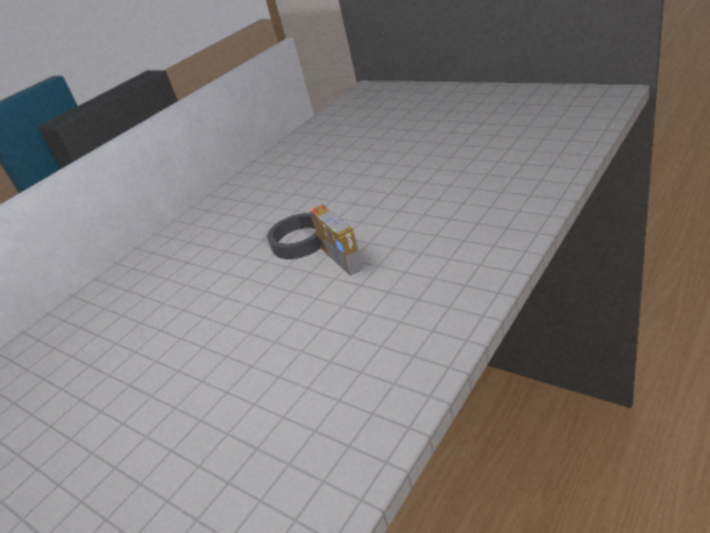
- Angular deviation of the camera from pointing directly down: 55 deg
